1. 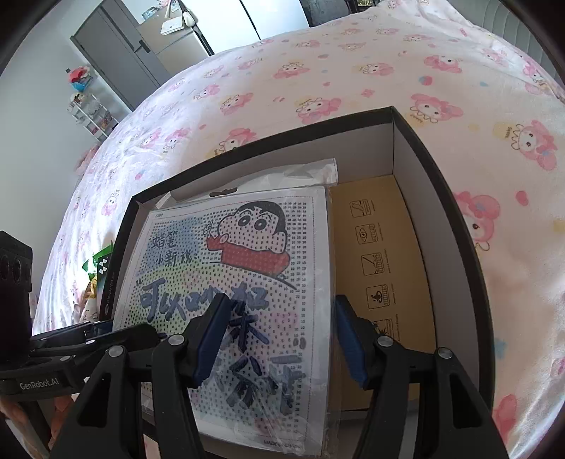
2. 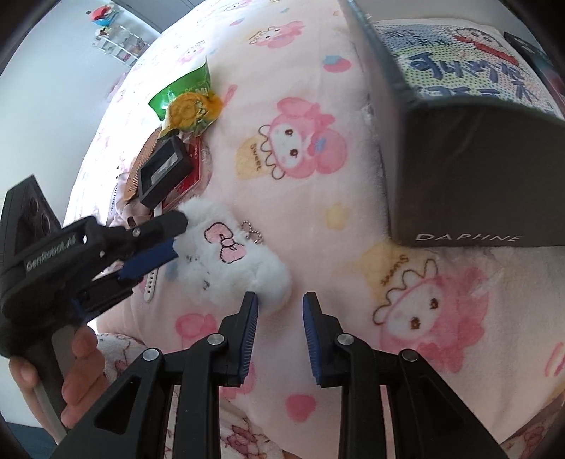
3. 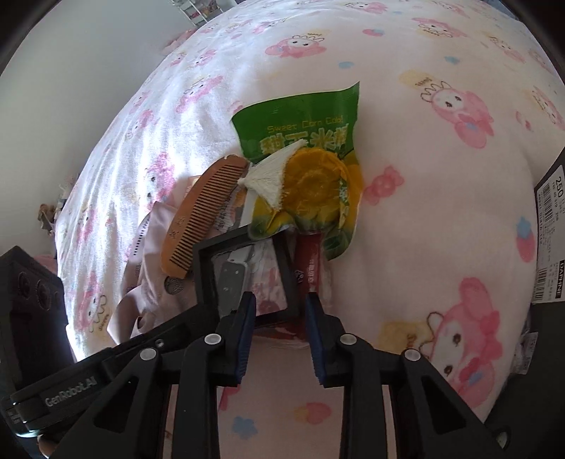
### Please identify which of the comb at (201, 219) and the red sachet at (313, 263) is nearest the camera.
The red sachet is in front.

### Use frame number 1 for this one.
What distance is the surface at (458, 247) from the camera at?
88 mm or so.

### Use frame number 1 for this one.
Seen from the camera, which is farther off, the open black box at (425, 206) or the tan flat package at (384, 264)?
The tan flat package is the more distant one.

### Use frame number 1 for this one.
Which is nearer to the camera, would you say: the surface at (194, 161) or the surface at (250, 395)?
The surface at (250, 395) is closer.

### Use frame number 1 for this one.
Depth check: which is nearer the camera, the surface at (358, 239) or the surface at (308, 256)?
The closer one is the surface at (308, 256).

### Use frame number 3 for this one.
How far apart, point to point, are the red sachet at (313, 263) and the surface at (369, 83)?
roughly 171 mm

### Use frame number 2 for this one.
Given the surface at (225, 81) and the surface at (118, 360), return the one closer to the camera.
That would be the surface at (118, 360).

